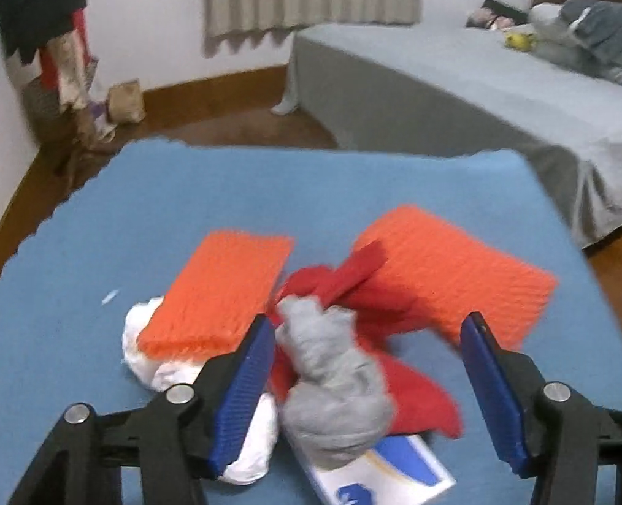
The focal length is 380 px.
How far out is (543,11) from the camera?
134.3 cm

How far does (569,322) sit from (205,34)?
2.459 meters

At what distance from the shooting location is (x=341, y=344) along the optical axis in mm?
163

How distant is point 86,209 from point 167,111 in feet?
6.911

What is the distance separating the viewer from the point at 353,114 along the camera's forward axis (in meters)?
1.471

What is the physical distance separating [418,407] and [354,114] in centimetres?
145.7

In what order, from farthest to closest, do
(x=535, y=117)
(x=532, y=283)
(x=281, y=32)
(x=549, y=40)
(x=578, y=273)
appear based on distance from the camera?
1. (x=281, y=32)
2. (x=549, y=40)
3. (x=535, y=117)
4. (x=578, y=273)
5. (x=532, y=283)

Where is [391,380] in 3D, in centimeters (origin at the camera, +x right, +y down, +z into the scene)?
(4.0, 6.8, 18.6)

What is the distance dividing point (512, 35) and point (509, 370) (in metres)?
2.204

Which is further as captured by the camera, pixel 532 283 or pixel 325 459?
pixel 532 283

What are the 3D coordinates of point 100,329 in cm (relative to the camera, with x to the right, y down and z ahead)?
(-17.2, 6.4, 26.6)

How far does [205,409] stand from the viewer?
0.250 feet

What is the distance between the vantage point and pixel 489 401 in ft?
0.260

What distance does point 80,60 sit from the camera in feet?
4.116

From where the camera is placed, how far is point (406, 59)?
114.7 centimetres

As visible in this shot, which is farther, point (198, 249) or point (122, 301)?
point (122, 301)

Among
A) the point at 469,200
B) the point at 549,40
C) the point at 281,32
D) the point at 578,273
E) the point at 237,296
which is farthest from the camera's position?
the point at 281,32

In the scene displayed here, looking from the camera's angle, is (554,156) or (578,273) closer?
(578,273)

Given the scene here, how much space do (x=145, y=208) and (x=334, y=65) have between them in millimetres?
1382

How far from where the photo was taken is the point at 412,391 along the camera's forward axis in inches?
7.12

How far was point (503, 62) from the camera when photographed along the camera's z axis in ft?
4.037

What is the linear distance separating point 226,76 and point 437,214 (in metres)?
2.257

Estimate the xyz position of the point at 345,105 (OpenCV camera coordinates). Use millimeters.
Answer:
(136, -633, 1524)
